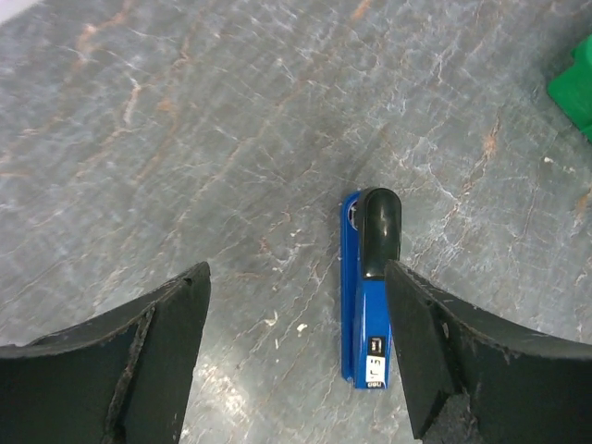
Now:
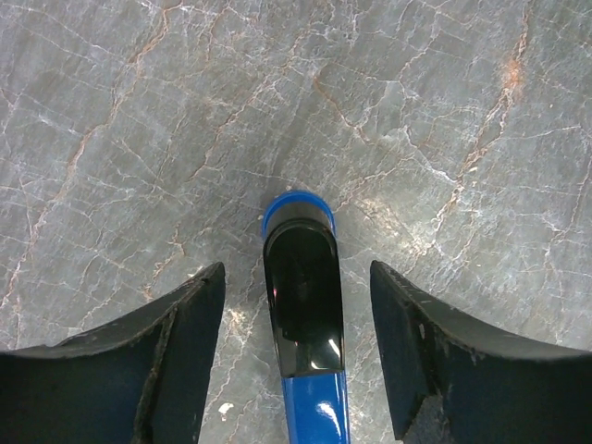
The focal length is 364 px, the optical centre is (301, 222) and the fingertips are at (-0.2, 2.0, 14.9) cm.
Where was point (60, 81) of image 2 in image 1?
[233, 110]
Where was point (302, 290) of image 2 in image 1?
[383, 231]
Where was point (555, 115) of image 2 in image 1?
[513, 169]
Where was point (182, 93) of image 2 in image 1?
[303, 126]
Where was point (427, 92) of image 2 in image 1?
[442, 146]
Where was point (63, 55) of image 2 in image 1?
[238, 96]
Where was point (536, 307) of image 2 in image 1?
[503, 283]
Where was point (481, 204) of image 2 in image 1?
[471, 214]
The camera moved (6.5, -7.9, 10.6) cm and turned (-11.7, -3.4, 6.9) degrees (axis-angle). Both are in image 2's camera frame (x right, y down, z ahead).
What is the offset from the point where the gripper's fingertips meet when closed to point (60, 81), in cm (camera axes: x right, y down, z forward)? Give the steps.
Same point in image 1: (233, 110)
Lens distortion: small
Corrected for the turn = (233, 110) rotated by (11.7, 3.4, -6.9) degrees = (232, 33)
Shift in x = 232 - 60 = 172 px
Pixels from centre = 232 - 301 = -69 px
Depth = (focal length * move right - pixels from centre * move ahead) / shift = (364 * 6.5 - (-69) * 10.6) / 172 = (2366 - (-731.4)) / 172 = 3097.4 / 172 = 18.0 cm
Right of the camera ≈ -12.1 cm
Down from the camera ≈ -7.1 cm
Offset = (right, down, depth) - fingertips = (-12.1, -7.1, 18.0) - (-0.2, 2.0, 14.9) = (-11.9, -9.1, 3.1) cm
Between the fingers? no
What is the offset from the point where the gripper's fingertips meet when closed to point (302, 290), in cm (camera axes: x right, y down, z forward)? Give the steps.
Same point in image 1: (383, 231)
Lens distortion: small
Corrected for the turn = (383, 231) rotated by (11.7, 3.4, -6.9) degrees = (404, 144)
Shift in y = 144 - 290 = -146 px
Pixels from centre = 144 - 222 = -78 px
Depth = (focal length * move down - pixels from centre * move ahead) / shift = (364 * (-7.9) - (-78) * 10.6) / (-146) = (-2875.6 - (-826.8)) / (-146) = -2048.8 / (-146) = 14.0 cm
Right of the camera = (x - centre x) * depth / focal length = (302 - 301) * 14.0 / 364 = 0.0 cm
Down from the camera = (y - centre y) * depth / focal length = (290 - 222) * 14.0 / 364 = 2.6 cm
Offset = (right, down, depth) - fingertips = (0.0, 2.6, 14.0) - (-0.2, 2.0, 14.9) = (0.2, 0.6, -0.9) cm
Between the fingers? yes
